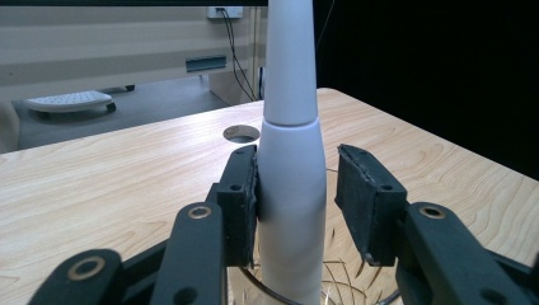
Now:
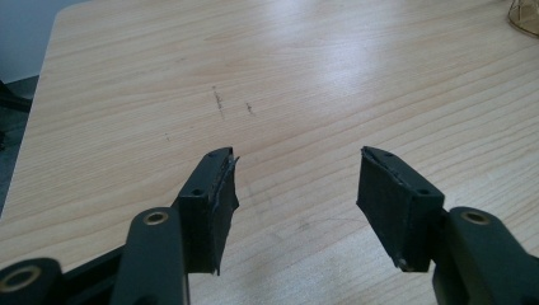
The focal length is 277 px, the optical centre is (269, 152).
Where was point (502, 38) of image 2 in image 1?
out of view
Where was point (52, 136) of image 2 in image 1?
out of view
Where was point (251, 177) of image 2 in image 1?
out of view
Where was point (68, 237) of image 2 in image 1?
out of view
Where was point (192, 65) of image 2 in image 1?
out of view
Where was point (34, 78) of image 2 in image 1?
out of view
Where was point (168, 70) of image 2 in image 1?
out of view
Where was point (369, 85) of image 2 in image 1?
out of view
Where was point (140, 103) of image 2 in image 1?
out of view
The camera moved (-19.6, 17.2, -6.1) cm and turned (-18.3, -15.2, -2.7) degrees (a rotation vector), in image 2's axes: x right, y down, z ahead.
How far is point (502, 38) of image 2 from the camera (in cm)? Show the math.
Same point in image 1: out of view, so can't triangulate
Depth by eye ≈ 24.1 cm
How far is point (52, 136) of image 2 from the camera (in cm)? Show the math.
Same point in image 1: out of view, so can't triangulate
Depth by eye ≈ 21.1 cm
